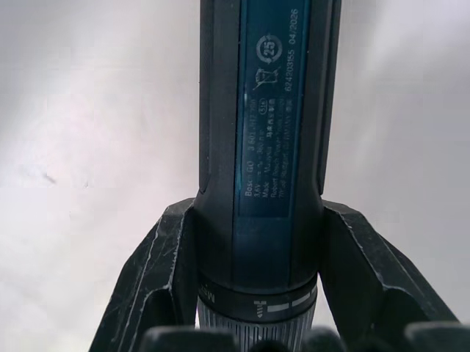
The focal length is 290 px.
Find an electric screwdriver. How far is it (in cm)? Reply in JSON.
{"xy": [268, 50], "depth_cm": 6.2}
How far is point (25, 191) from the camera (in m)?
0.150
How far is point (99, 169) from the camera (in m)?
0.142
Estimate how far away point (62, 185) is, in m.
0.146
